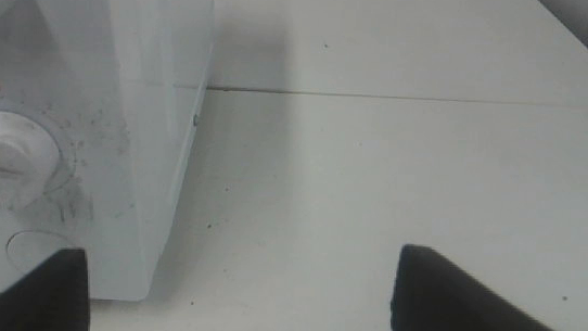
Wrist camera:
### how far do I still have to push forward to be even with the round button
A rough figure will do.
Still 120 mm.

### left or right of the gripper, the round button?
My answer: left.

